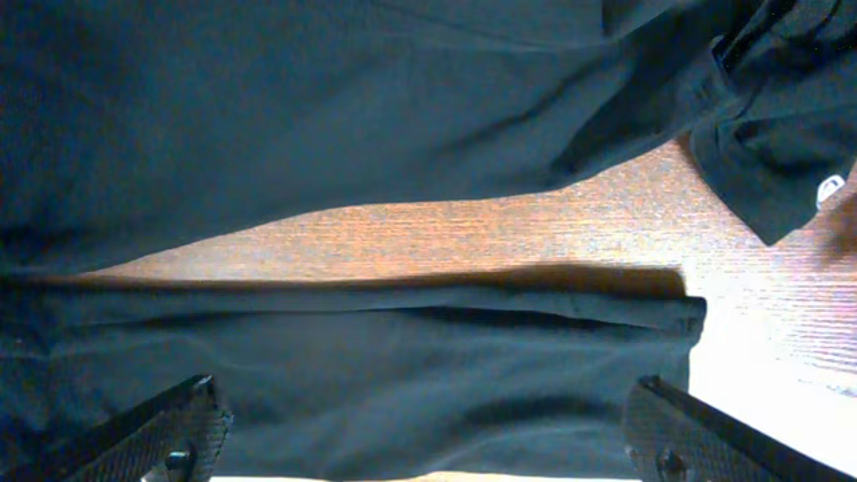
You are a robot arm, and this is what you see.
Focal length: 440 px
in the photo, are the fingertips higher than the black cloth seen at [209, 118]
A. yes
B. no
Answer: B. no
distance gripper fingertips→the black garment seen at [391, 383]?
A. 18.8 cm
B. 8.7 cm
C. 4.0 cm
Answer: A. 18.8 cm
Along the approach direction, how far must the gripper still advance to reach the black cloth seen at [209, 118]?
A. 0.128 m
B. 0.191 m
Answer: B. 0.191 m
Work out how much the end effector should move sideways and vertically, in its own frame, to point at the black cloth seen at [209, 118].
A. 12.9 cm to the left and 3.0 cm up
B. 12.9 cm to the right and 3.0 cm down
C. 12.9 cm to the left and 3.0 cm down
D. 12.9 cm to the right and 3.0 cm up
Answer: A. 12.9 cm to the left and 3.0 cm up
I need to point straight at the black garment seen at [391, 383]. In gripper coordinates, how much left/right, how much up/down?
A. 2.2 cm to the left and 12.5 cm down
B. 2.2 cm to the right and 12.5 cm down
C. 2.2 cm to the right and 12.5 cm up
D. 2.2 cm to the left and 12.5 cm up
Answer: A. 2.2 cm to the left and 12.5 cm down
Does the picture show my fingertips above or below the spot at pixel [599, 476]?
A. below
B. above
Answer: B. above
